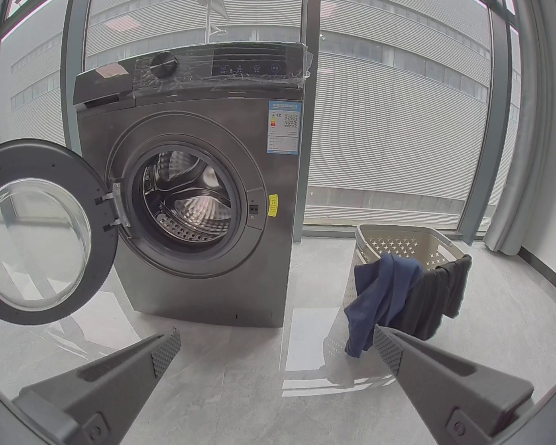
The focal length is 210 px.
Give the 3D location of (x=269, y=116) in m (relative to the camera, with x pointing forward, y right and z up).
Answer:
(0.403, -0.017, 0.221)

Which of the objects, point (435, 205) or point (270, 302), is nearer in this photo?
point (270, 302)

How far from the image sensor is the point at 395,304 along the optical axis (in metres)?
0.51

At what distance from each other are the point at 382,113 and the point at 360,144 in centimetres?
24.8

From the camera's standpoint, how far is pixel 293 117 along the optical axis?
0.41 metres

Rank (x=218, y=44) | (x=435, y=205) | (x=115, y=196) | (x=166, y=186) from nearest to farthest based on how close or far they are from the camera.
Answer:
(x=218, y=44) < (x=115, y=196) < (x=166, y=186) < (x=435, y=205)

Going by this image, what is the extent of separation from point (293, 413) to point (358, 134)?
136.3cm

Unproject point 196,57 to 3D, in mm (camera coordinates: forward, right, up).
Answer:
(342, -166, 344)

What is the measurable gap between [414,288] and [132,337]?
0.95 m

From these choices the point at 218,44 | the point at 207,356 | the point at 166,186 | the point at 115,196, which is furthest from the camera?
the point at 166,186

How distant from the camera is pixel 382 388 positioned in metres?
0.49

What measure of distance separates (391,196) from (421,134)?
477 millimetres

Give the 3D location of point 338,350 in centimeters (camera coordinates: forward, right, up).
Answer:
(63.1, 21.1, -44.3)

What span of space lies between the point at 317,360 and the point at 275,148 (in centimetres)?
65.0

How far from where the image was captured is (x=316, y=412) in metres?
0.44

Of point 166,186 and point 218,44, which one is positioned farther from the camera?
point 166,186

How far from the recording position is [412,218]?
1.44m

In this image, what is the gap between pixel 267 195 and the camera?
18.89 inches

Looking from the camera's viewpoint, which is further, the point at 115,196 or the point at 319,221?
the point at 319,221

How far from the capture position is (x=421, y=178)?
1.30 meters

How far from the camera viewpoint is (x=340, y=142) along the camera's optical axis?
1.19m

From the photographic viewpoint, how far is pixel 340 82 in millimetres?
1031

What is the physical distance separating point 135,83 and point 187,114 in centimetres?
14.9
